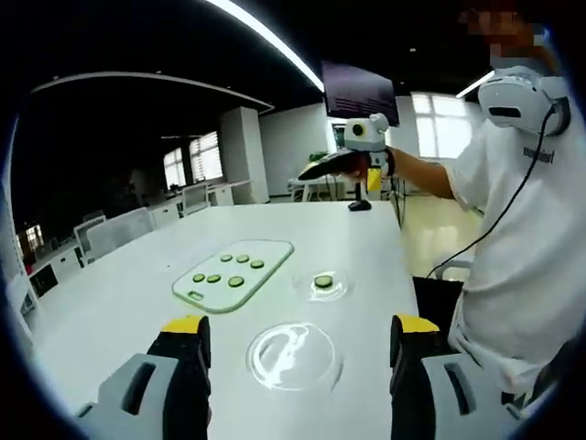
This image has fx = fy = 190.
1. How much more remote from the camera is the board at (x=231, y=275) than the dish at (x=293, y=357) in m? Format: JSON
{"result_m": 0.19}
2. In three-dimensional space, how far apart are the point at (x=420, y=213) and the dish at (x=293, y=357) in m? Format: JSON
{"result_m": 3.40}
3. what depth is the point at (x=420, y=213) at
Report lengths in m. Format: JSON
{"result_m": 2.85}
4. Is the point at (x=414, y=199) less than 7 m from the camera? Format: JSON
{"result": true}
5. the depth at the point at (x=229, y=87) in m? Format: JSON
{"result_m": 2.83}
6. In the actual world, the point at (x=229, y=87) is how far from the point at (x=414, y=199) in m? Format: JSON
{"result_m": 4.46}
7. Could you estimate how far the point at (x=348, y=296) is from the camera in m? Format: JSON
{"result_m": 0.29}
